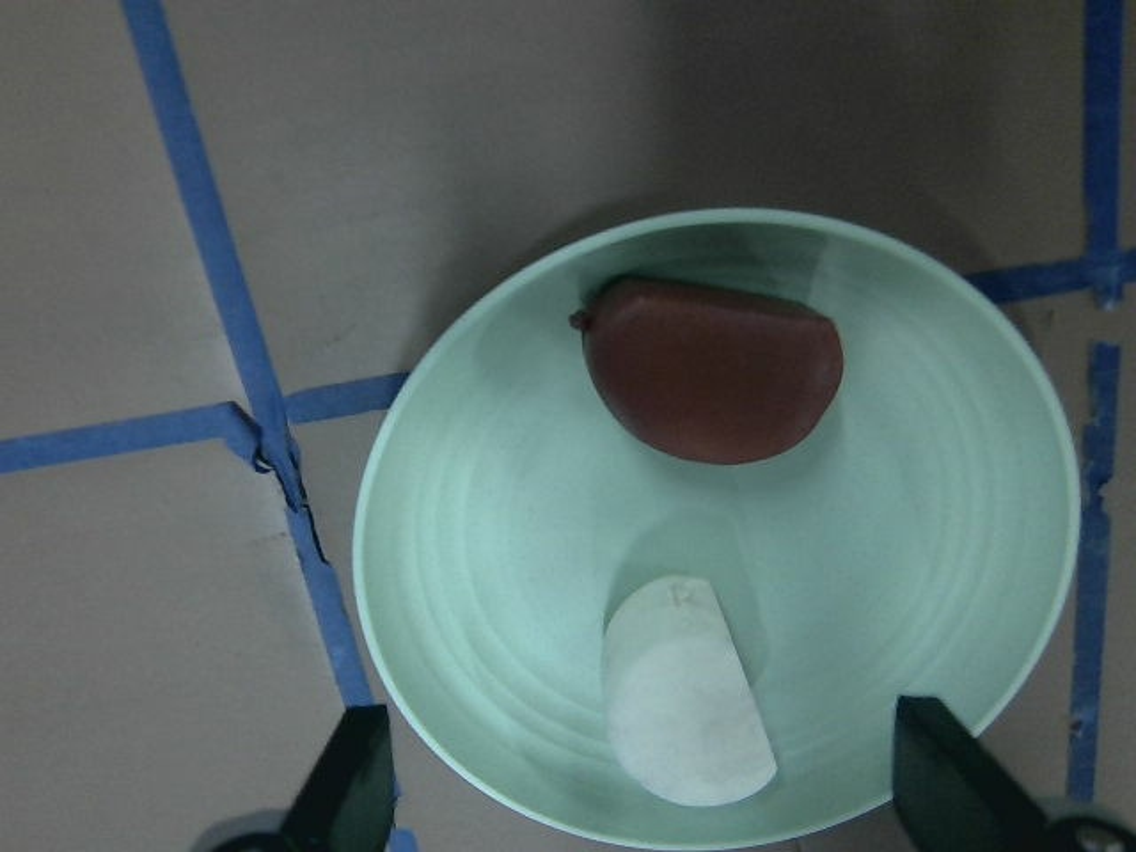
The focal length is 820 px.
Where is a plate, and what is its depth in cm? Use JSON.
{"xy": [884, 560], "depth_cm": 25.1}
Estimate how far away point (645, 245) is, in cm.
20.3
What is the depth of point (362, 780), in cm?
12.7
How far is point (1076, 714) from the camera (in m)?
0.277
